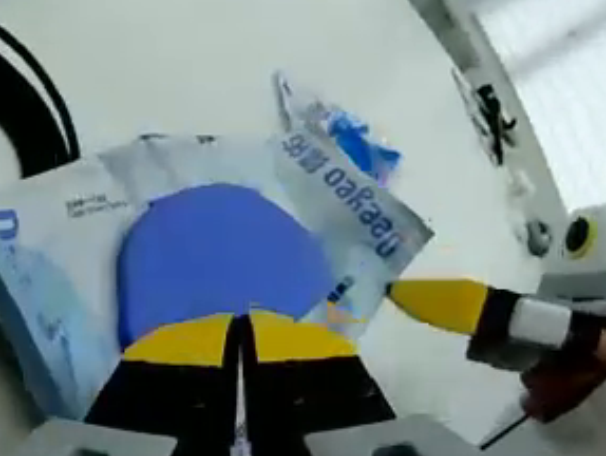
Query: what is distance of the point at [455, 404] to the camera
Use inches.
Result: 17.3 inches
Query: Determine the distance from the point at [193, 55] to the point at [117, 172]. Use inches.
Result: 5.3 inches
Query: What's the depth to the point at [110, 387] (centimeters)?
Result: 7.6 centimeters
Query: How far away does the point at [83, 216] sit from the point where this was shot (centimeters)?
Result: 14.1 centimeters
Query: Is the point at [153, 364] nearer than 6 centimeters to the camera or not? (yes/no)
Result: No
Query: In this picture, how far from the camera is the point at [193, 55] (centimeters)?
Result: 26.2 centimeters
